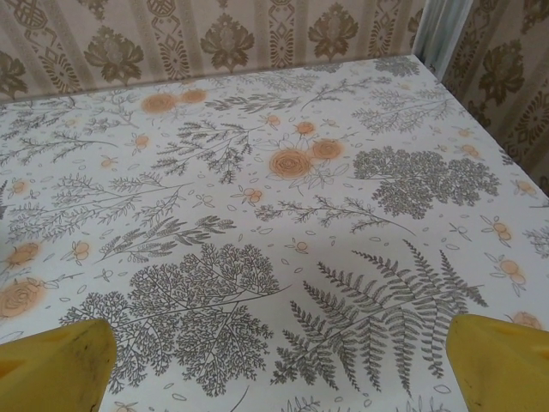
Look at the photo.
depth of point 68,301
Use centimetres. 23.7 cm.
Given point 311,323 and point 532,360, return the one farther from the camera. Point 311,323.
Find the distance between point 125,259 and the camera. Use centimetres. 25.8 cm.
